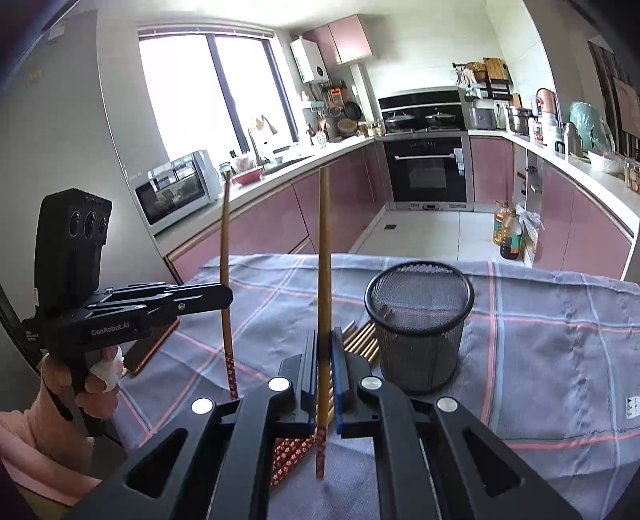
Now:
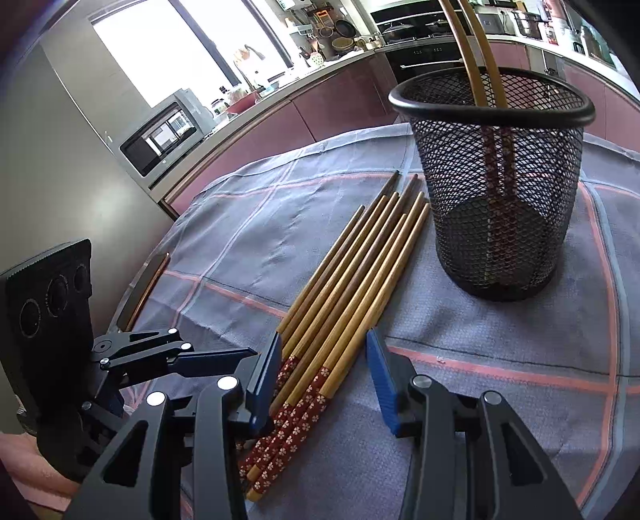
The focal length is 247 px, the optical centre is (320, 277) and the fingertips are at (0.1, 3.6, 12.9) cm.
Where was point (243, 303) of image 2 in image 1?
[255, 377]
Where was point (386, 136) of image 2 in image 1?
[365, 267]
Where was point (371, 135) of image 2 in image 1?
[355, 263]
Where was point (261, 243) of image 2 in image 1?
[267, 336]
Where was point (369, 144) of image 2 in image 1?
[352, 271]
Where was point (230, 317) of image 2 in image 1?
[244, 385]
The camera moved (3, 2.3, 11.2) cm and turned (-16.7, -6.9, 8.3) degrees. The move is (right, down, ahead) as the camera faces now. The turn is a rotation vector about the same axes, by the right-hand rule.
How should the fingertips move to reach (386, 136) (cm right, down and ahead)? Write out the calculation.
Match in image 1: (365, 267)
Lens distortion: too large to triangulate
Depth by eye ≈ 23.9 cm
Right of the camera ≈ 7.5 cm
Down from the camera ≈ -16.0 cm
Offset = (right, down, depth) - fingertips = (7.5, -16.0, 23.9) - (0.1, 3.6, 12.9) = (7.4, -19.6, 11.0) cm
Between the fingers? no
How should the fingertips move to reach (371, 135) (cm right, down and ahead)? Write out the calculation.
Match in image 1: (355, 263)
Lens distortion: too large to triangulate
Depth by eye ≈ 25.2 cm
Right of the camera ≈ 6.0 cm
Down from the camera ≈ -16.8 cm
Offset = (right, down, depth) - fingertips = (6.0, -16.8, 25.2) - (0.1, 3.6, 12.9) = (5.9, -20.4, 12.3) cm
Between the fingers? no
